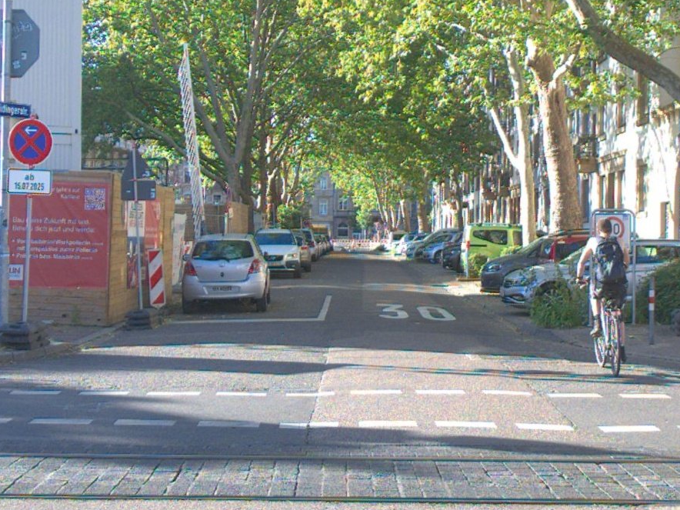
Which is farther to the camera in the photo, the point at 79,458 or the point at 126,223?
the point at 126,223

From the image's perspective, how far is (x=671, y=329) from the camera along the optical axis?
63.1 feet

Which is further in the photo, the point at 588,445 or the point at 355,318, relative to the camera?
the point at 355,318

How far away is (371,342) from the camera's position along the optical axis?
59.3ft

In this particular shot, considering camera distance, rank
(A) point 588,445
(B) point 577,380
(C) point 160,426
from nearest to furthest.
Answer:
(A) point 588,445
(C) point 160,426
(B) point 577,380

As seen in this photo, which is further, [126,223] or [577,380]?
[126,223]

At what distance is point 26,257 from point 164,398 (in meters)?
9.71

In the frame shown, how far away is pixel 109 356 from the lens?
16468 millimetres

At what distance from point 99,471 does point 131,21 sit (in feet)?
170

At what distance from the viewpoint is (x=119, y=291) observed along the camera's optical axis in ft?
72.2

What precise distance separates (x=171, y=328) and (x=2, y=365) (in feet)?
19.1

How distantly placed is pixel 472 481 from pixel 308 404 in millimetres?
3893

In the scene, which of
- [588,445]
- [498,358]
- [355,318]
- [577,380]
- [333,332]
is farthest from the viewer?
[355,318]

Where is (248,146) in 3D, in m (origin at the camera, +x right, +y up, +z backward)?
(-5.02, 5.66, -67.74)

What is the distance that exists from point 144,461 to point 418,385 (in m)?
4.79

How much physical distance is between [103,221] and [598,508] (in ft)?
49.2

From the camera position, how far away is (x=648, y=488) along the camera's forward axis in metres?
8.14

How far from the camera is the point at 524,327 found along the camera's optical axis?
21.9 metres

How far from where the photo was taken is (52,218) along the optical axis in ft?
69.5

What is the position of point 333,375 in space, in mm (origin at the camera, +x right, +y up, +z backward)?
(-77, -1306, -14255)

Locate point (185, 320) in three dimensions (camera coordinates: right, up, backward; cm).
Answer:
(-281, -113, -2270)

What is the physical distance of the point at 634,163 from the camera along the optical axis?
4586 cm

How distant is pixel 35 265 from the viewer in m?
21.2
